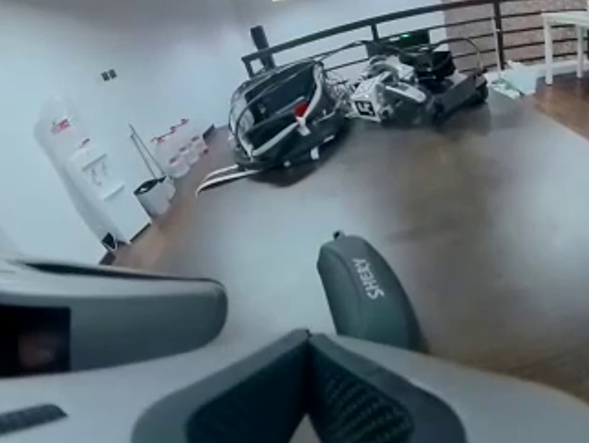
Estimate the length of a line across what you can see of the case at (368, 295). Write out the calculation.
Physical span ≈ 6.7 cm
Edges: (330, 308), (401, 284)
Apparent span = √((401 - 330)² + (308 - 284)²) = 75 px
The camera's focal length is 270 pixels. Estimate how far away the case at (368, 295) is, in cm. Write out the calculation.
Depth = focal length · physical span / apparent span = 270 · 6.7 / 75 = 24.1 cm
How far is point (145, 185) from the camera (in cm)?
240.8
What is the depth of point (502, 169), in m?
0.368
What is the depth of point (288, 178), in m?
0.556
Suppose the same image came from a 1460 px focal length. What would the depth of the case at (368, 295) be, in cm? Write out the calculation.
Depth = focal length · physical span / apparent span = 1460 · 6.7 / 75 = 130.4 cm
